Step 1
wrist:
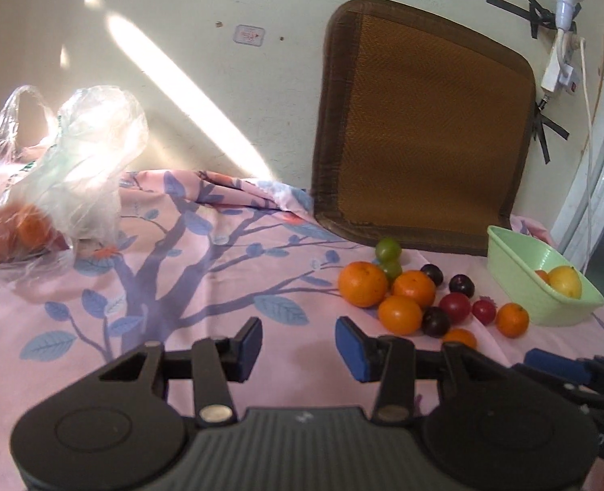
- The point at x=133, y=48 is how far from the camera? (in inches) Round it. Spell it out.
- ten inches
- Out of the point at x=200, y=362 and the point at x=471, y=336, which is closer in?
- the point at x=200, y=362
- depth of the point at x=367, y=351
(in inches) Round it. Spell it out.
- four inches
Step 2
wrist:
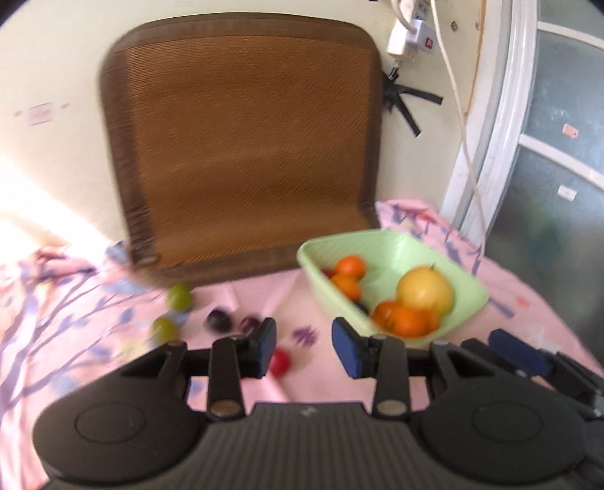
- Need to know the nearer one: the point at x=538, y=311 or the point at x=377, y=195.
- the point at x=538, y=311
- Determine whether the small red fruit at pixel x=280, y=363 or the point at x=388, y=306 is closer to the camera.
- the small red fruit at pixel x=280, y=363
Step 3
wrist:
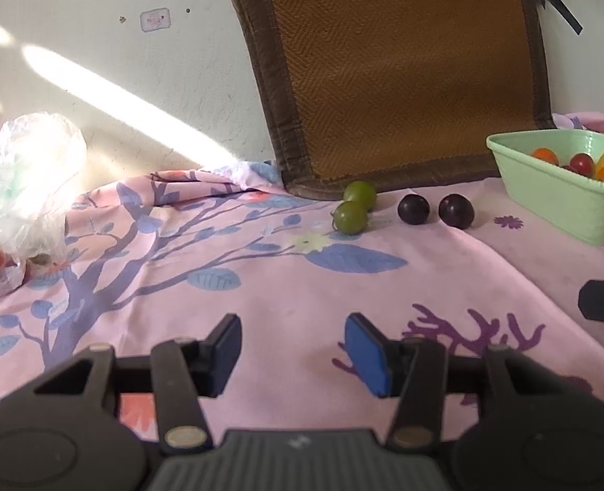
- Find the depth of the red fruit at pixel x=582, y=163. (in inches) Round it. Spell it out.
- thirteen inches
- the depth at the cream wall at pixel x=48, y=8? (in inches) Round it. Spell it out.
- thirteen inches
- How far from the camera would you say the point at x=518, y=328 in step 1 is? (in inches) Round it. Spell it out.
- nine inches
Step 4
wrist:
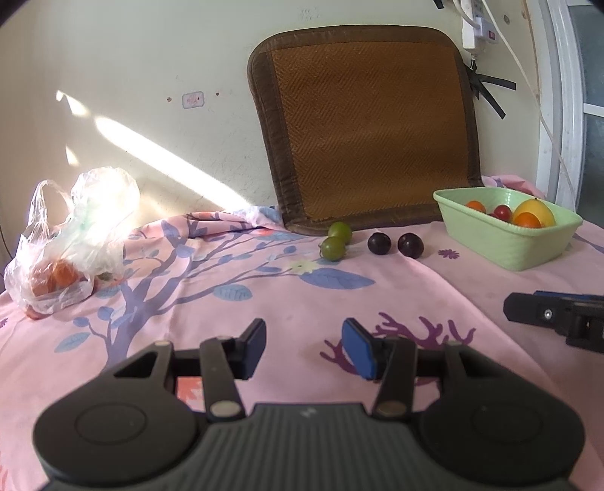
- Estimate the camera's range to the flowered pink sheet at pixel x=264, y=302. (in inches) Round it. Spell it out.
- nine inches
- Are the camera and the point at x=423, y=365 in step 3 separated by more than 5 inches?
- nope
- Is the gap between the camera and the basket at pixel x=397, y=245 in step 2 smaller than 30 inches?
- yep
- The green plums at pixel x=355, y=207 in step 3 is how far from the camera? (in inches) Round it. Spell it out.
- twelve inches
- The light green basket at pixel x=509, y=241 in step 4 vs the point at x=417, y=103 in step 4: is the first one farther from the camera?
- nope
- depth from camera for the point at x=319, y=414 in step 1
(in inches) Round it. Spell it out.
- two inches
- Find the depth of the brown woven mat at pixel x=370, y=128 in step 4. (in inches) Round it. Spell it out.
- sixteen inches
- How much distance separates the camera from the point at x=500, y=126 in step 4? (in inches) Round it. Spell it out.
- eighteen inches
